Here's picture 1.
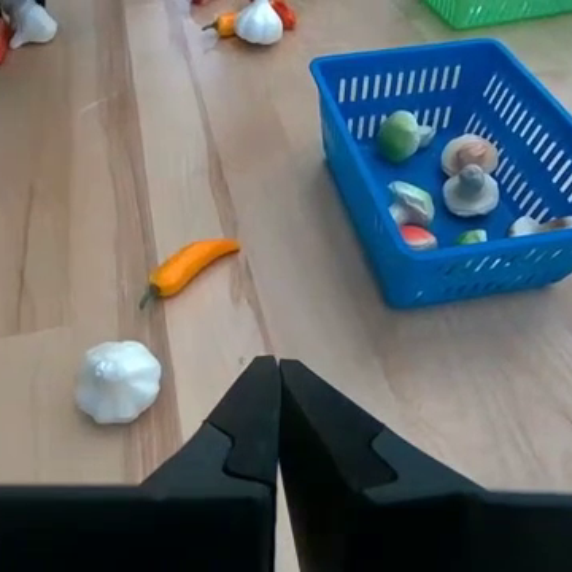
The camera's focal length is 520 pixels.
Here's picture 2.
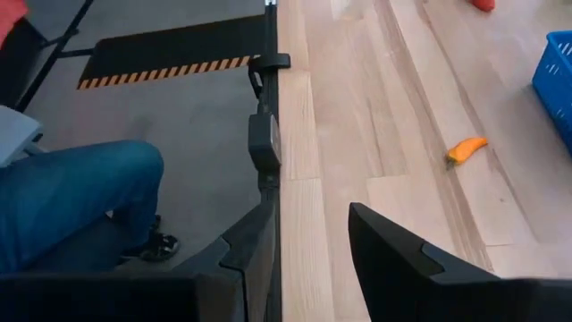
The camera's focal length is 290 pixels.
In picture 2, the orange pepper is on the right.
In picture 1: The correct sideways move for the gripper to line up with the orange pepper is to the left.
